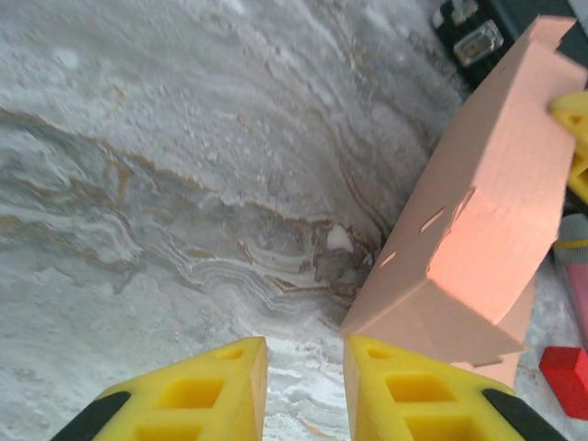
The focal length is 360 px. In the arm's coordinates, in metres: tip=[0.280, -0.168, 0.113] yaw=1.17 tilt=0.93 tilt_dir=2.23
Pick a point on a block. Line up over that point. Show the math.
Block: pixel (565, 377)
Going straight down, the gripper lands at: (189, 350)
Gap right in the picture: about 0.331 m
Gap up in the picture: about -0.026 m
Picture right, in the arm's axes = (cos(yaw), sin(yaw)) = (cos(1.17), sin(1.17)) = (0.390, 0.921)
Picture up, in the arm's axes = (-sin(yaw), cos(yaw)) = (-0.921, 0.390)
Move = gap right * picture right + gap up * picture up = 0.331 * (0.390, 0.921) + (-0.026) * (-0.921, 0.390) = (0.153, 0.295) m
Goal = tip + move = (0.280, -0.168) + (0.153, 0.295) = (0.433, 0.127) m
Length of the move = sqrt(0.153^2 + 0.295^2) = 0.332 m
Lined up to begin with (within 0.02 m)? 0.332 >= 0.02, so no
